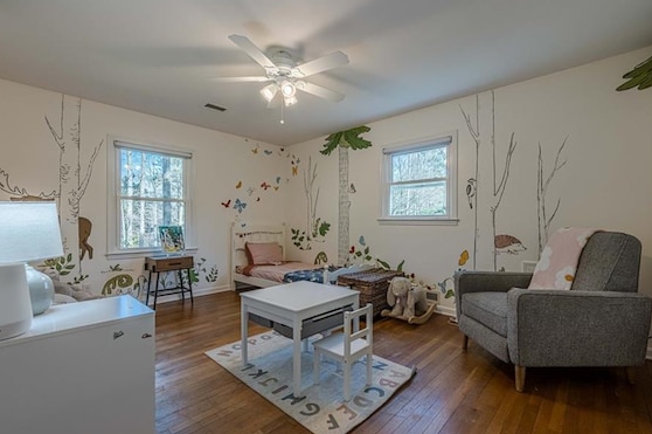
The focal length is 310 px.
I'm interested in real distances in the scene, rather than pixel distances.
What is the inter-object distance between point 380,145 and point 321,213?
139 cm

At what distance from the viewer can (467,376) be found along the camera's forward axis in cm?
208

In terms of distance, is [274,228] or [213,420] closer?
[213,420]

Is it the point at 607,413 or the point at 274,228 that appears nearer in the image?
the point at 607,413

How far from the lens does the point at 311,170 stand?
4950 mm

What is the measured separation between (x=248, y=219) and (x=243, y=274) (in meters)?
0.89

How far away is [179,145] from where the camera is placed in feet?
13.4

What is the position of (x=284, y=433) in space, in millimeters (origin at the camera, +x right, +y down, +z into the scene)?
(-208, 1088, 1524)

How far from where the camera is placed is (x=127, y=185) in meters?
3.74

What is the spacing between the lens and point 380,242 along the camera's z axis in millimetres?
4036

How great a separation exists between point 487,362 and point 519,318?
644mm

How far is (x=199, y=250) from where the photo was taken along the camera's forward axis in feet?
14.0

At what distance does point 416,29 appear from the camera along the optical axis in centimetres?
211

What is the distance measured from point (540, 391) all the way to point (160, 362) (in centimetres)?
260

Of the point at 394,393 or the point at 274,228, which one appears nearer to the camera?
the point at 394,393

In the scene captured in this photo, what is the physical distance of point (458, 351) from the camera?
8.08 ft

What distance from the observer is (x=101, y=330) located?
1119 millimetres

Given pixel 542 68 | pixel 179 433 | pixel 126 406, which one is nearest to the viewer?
pixel 126 406

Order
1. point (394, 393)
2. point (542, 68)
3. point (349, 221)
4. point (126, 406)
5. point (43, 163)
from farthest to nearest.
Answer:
point (349, 221) > point (43, 163) > point (542, 68) > point (394, 393) > point (126, 406)

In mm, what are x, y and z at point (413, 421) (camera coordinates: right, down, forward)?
(464, 1091, 1612)

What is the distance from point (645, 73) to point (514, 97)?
0.89 meters

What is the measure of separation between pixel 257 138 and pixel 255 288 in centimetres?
231

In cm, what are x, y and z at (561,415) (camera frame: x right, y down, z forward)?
(129, 109, 165)
